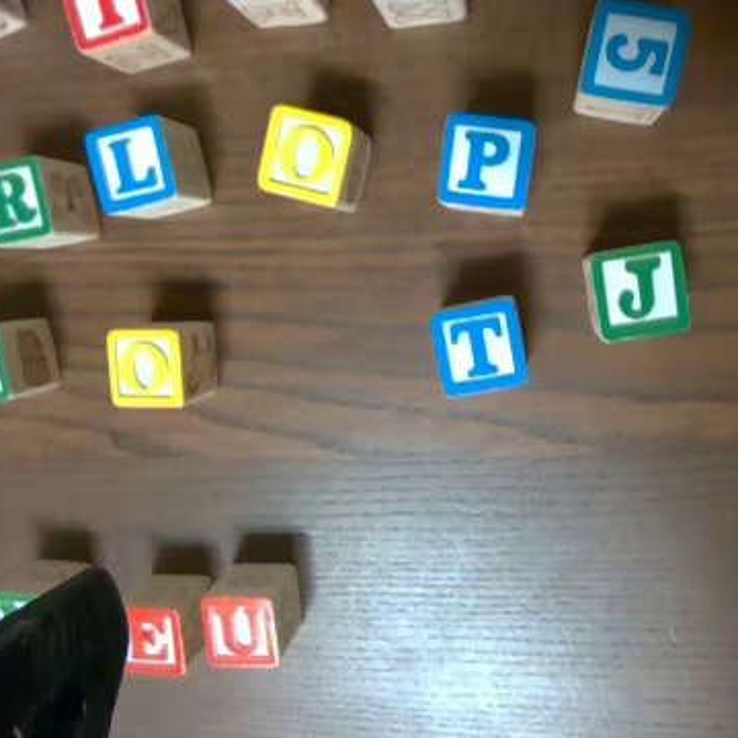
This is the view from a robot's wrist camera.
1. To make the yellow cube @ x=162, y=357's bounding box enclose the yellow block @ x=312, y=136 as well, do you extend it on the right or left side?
Right.
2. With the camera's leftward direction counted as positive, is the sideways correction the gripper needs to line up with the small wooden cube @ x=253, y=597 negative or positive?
Positive.
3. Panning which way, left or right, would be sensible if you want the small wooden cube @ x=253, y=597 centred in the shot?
Left.
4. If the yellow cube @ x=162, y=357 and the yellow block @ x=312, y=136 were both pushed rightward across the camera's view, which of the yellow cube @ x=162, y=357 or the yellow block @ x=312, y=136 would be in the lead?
The yellow block.
